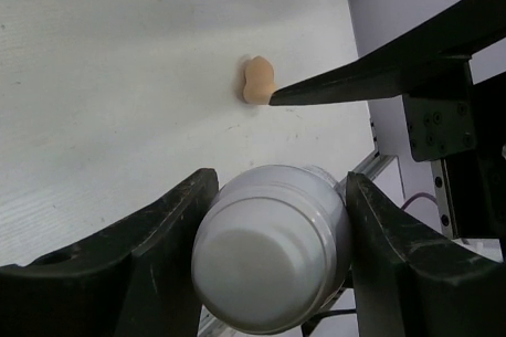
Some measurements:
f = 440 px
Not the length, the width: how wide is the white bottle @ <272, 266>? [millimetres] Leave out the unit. 40
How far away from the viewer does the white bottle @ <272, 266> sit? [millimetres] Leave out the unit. 98
